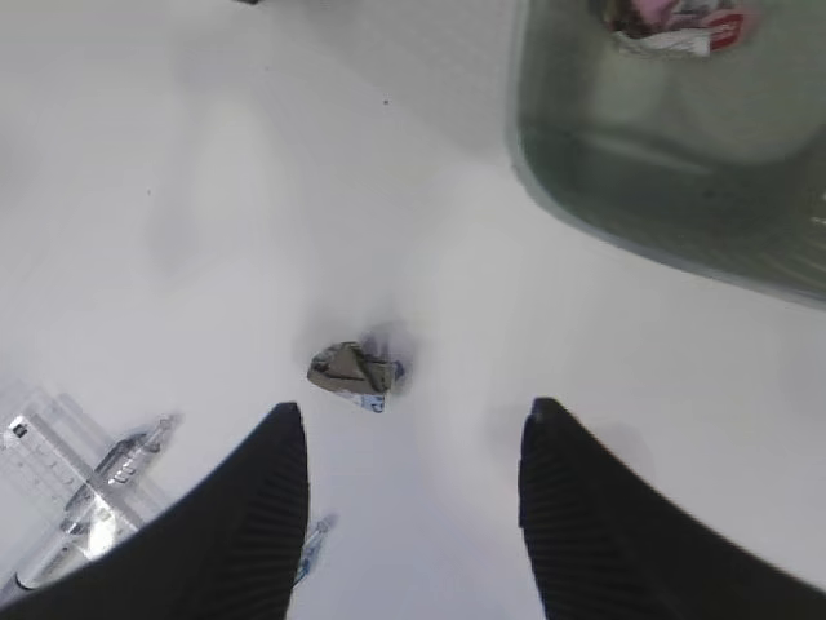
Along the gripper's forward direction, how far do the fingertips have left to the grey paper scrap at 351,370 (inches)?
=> Around 4.6 in
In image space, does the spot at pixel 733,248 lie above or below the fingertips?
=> Above
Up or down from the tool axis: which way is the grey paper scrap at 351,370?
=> Down
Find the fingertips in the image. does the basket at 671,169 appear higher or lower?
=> Higher
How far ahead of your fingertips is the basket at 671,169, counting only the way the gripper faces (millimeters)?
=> Around 156 mm
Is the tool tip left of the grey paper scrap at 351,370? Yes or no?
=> No
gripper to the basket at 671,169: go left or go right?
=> Right
